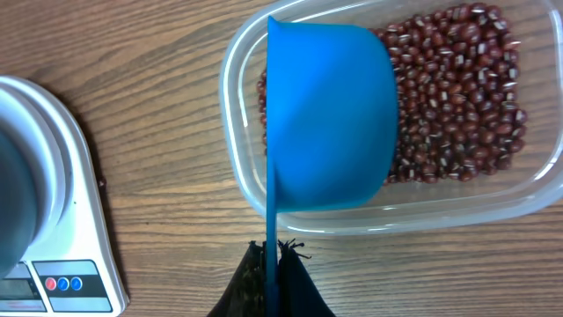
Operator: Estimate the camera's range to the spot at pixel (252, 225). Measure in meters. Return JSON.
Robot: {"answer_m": 0.230}
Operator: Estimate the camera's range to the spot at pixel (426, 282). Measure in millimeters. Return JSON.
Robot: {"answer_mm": 210}
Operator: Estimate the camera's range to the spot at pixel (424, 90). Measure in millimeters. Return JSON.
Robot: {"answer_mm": 163}
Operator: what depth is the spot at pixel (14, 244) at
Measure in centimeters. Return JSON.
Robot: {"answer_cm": 19.5}
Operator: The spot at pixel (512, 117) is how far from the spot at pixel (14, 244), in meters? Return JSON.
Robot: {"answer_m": 0.315}
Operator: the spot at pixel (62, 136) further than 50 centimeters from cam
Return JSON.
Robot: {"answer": false}
